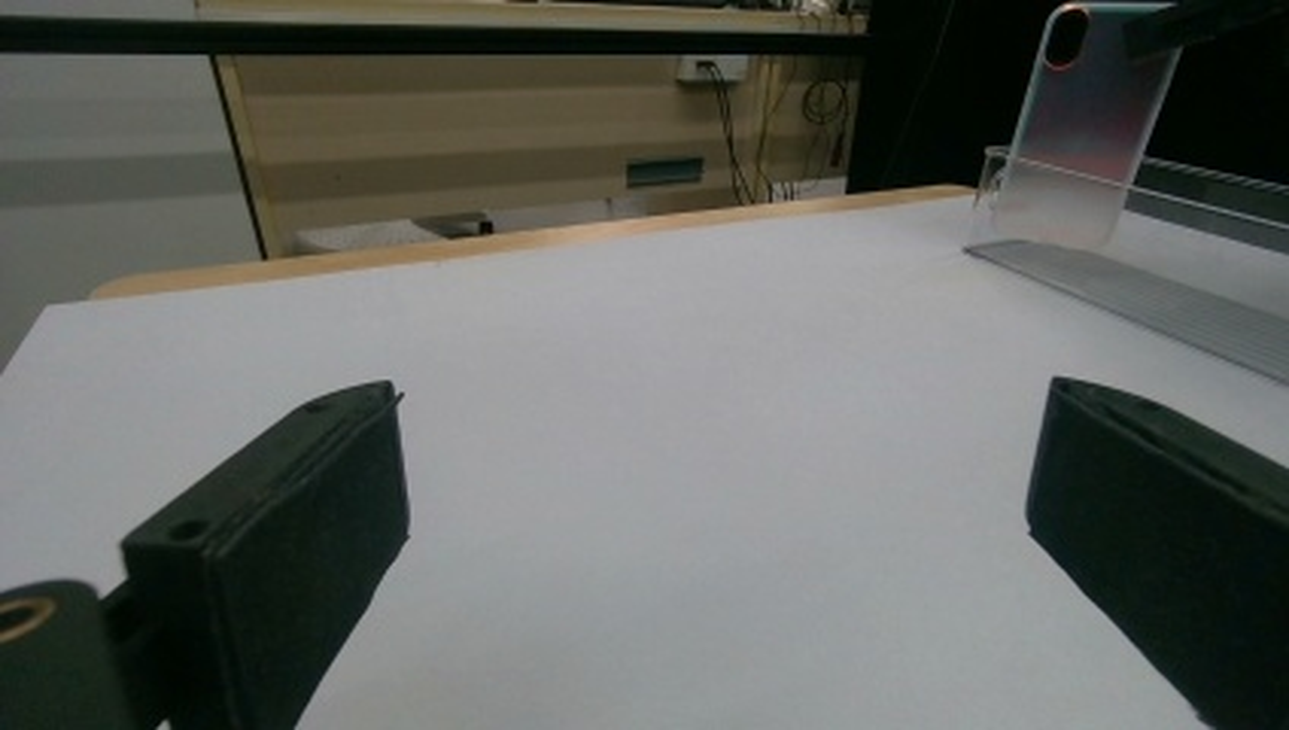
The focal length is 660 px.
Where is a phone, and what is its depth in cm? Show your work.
Pixel: (1092, 98)
Edge pixels: (1025, 100), (1146, 140)
Size in the image = √((1146 - 1025)² + (140 - 100)²) = 127 px
True size ≈ 7.8 cm
Depth = focal length × true size / size in the image = 660 × 7.8 / 127 = 40.5 cm
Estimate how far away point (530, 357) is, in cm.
31.9
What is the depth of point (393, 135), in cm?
131.0
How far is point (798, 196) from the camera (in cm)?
175.9
